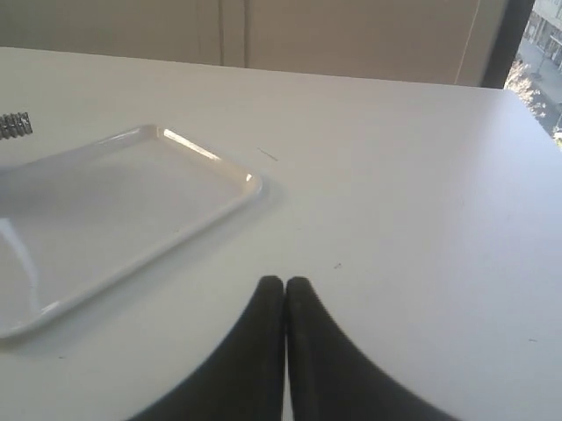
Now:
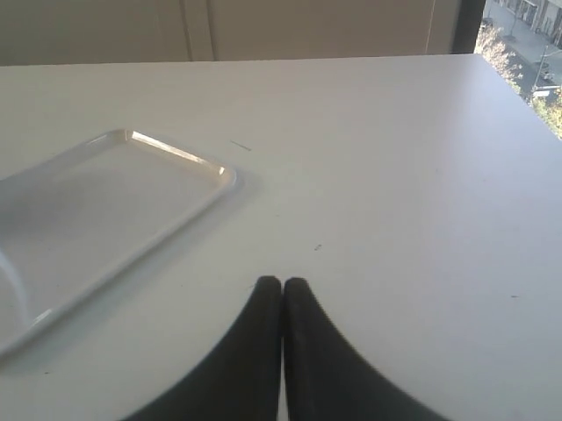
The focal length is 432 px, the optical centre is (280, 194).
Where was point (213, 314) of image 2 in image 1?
[230, 319]
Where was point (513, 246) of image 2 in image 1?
[533, 288]
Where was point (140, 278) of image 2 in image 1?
[160, 275]
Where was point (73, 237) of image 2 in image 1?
[98, 226]
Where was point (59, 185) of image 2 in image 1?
[88, 173]
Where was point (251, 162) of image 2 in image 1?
[277, 172]
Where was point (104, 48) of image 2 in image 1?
[141, 43]
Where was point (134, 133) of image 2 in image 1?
[166, 131]
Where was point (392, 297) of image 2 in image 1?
[409, 325]
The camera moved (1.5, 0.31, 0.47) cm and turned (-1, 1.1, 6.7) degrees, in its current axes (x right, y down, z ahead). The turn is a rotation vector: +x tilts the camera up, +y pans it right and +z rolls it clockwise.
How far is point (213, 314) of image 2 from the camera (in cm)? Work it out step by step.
In image 1: (230, 319)
Lens distortion: small
With the camera's turn undone = (230, 319) rotated by (1, -1.1, -6.7) degrees = (236, 317)
Disparity in x = 236 - 213 = 23 px
Pixels from centre = 236 - 280 = -44 px
Depth = (focal length * move right - pixels from centre * move ahead) / disparity = (432 * 1.5 - (-44) * 0.47) / 23 = (648 - (-20.68)) / 23 = 668.68 / 23 = 29.1 cm
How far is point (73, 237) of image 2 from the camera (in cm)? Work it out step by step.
In image 1: (98, 226)
Lens distortion: small
With the camera's turn undone = (98, 226) rotated by (1, -1.1, -6.7) degrees = (93, 240)
Disparity in x = 93 - 73 = 20 px
Pixels from centre = 93 - 280 = -187 px
Depth = (focal length * move right - pixels from centre * move ahead) / disparity = (432 * 1.5 - (-187) * 0.47) / 20 = (648 - (-87.89)) / 20 = 735.89 / 20 = 36.8 cm
